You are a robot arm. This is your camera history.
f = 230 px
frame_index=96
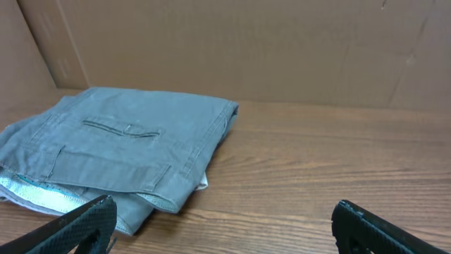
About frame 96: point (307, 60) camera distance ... 21.3 in
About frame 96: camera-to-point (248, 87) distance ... 23.3 in
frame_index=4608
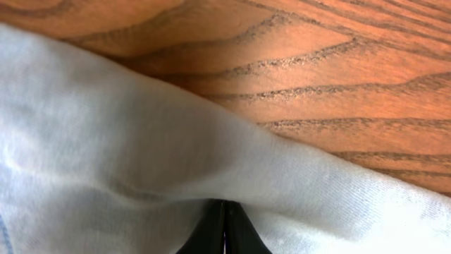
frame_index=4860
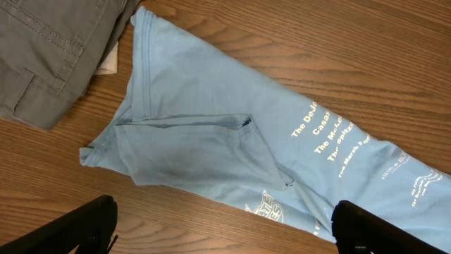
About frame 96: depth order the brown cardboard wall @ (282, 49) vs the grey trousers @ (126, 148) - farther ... the brown cardboard wall
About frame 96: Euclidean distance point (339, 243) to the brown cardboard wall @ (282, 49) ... 19.8 in
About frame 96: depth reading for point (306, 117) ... 20.9 in
